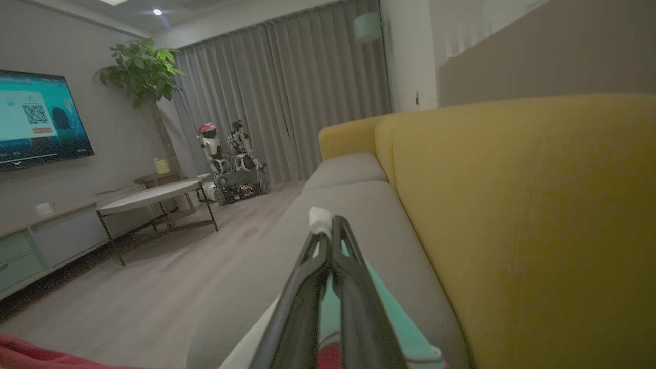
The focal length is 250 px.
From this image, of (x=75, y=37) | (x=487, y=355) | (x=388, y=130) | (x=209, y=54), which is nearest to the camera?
(x=487, y=355)

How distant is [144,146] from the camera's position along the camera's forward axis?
294.4 cm

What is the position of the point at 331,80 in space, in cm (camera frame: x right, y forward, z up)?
(4.6, 337.0, 167.4)

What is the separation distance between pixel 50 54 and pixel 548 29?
349.6 centimetres

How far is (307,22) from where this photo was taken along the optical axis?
3.200m

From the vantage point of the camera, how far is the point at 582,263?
0.287m

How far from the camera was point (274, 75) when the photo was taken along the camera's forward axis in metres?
3.408

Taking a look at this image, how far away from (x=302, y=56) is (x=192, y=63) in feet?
5.018

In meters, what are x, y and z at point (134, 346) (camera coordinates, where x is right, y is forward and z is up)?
(-0.807, 1.015, -0.588)

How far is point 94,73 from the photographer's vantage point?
8.135 feet

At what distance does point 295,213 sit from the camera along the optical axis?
1071mm

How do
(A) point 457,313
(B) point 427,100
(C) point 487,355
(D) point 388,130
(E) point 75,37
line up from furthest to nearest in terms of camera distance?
(E) point 75,37
(B) point 427,100
(D) point 388,130
(A) point 457,313
(C) point 487,355

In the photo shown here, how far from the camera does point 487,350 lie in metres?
0.408

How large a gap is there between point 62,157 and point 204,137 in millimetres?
1562

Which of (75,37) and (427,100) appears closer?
(427,100)

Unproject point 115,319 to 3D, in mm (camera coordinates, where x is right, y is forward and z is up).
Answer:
(-1072, 1232, -574)

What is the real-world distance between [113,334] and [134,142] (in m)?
2.458

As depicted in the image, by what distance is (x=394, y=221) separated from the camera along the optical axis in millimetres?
832

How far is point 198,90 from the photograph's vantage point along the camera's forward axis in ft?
11.554

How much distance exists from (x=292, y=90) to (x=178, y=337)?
321.8cm

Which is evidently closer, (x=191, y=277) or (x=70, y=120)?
(x=191, y=277)

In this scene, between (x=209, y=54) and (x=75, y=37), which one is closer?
(x=75, y=37)

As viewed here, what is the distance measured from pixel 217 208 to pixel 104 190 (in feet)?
3.509
